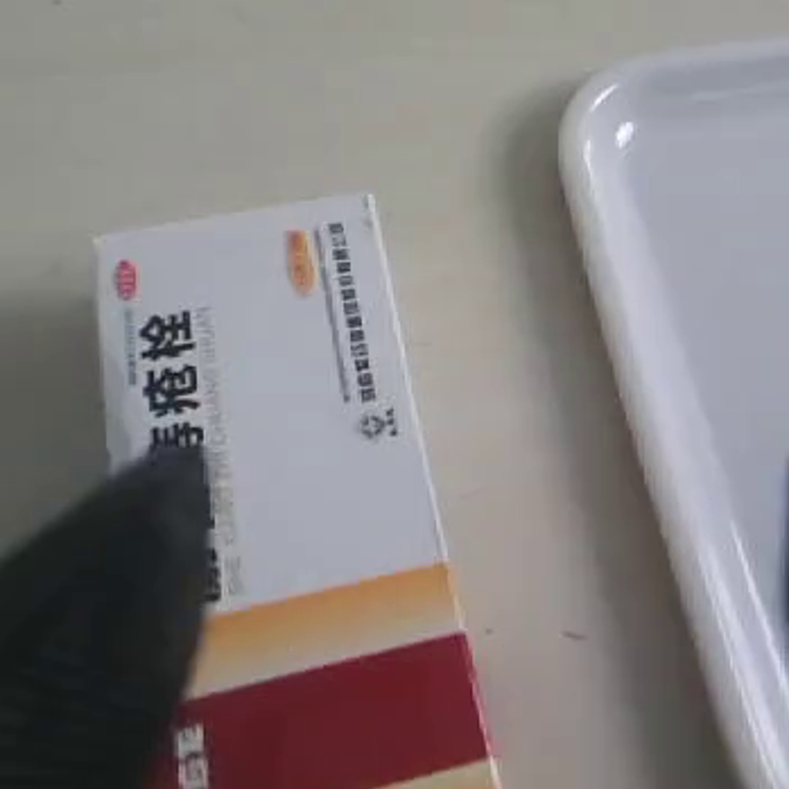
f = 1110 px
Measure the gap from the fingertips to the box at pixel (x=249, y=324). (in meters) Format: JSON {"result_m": 0.118}
